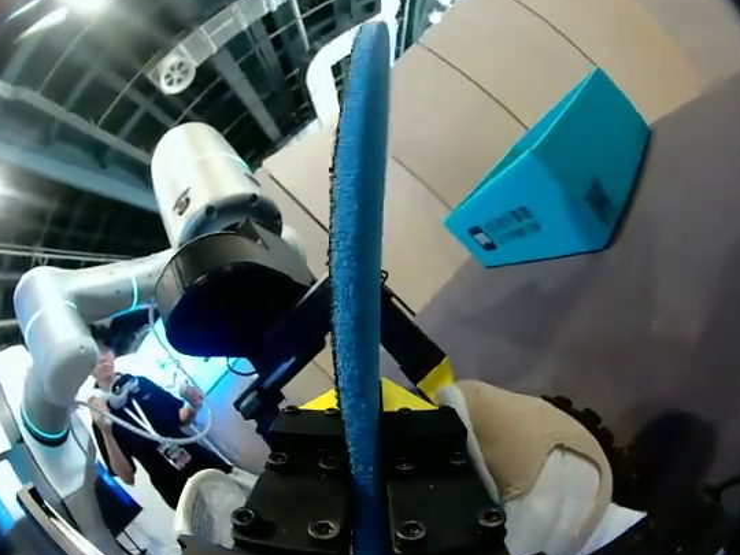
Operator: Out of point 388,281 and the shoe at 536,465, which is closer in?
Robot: The shoe at 536,465
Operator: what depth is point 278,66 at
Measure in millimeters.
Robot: 4003 millimeters
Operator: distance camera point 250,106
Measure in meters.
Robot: 4.389 meters
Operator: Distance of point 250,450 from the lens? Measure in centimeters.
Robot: 172.8 centimeters
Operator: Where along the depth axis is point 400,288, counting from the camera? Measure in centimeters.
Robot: 164.8 centimeters
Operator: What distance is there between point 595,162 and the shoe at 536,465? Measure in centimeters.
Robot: 34.1 centimeters
